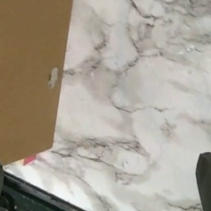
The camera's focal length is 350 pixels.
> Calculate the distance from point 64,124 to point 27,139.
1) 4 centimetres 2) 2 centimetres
1)
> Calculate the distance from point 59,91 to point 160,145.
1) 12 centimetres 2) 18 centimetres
1)
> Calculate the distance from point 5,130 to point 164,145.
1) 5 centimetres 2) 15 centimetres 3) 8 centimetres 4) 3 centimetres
2)
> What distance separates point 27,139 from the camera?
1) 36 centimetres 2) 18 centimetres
1)
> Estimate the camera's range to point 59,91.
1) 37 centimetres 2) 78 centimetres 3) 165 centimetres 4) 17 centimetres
1)
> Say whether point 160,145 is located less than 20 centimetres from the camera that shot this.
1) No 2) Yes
1)
